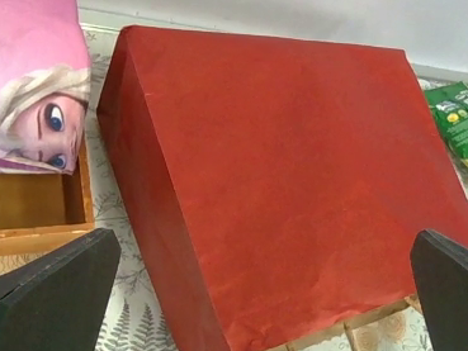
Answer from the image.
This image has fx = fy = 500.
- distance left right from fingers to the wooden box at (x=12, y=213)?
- left by 20.9 centimeters
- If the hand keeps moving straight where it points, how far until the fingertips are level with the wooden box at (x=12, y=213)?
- 15.1 centimeters
